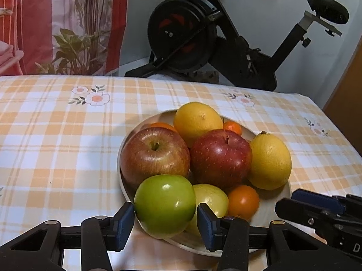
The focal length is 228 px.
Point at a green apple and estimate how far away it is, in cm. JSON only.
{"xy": [165, 205], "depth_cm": 14.0}
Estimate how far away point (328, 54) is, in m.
0.96
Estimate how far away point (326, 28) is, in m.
0.76
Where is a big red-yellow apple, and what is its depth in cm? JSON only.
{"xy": [154, 155], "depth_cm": 19.0}
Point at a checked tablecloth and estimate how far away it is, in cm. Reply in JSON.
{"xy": [32, 146], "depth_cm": 24.4}
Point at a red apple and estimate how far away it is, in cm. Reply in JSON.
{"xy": [220, 155], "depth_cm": 20.4}
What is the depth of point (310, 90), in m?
1.14
